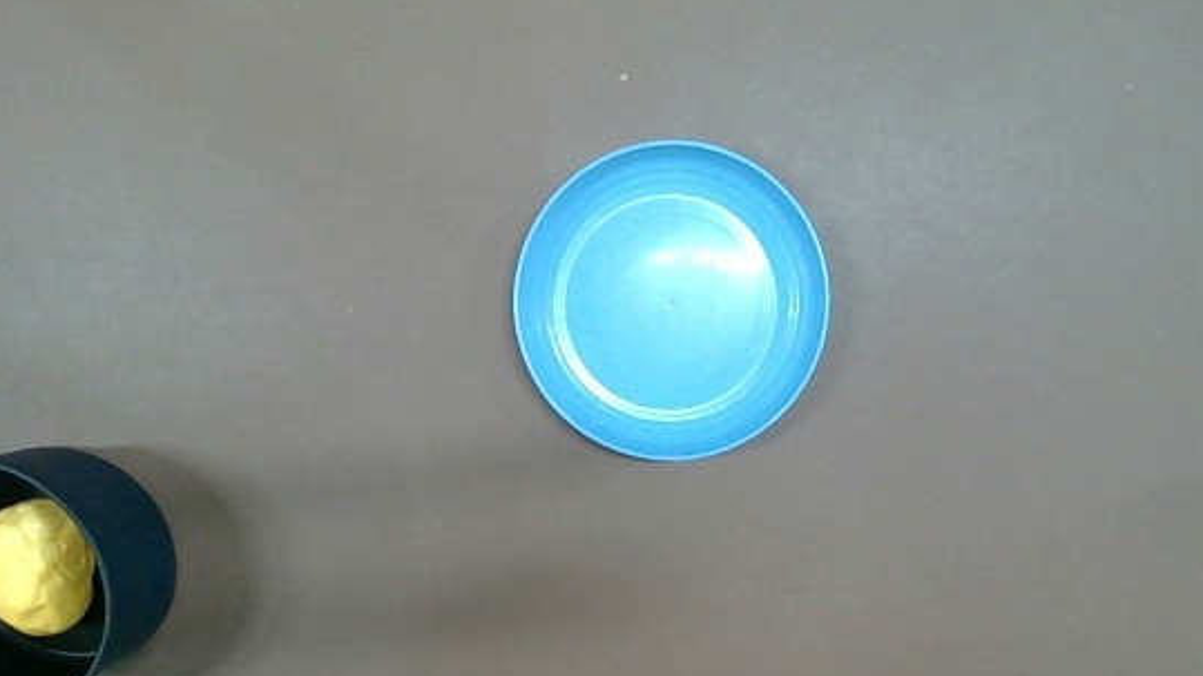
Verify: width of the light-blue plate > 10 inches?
No
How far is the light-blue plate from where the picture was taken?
21.8 inches
